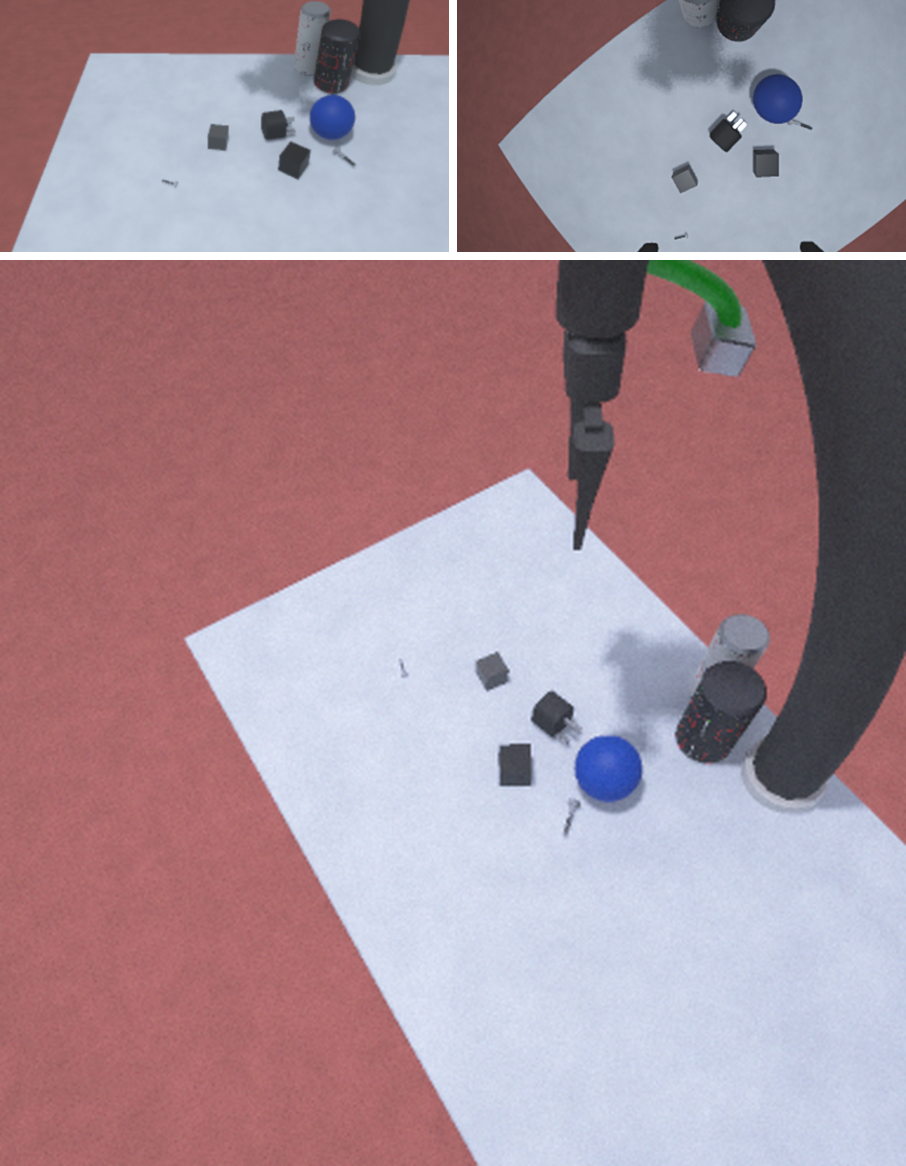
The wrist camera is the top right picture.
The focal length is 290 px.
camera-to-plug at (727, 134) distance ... 42 cm
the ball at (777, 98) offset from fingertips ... right: 8 cm, up: 6 cm, forward: 26 cm
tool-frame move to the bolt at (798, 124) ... right: 13 cm, up: 2 cm, forward: 32 cm
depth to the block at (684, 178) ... 44 cm
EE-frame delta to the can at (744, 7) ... right: 3 cm, up: 17 cm, forward: 21 cm
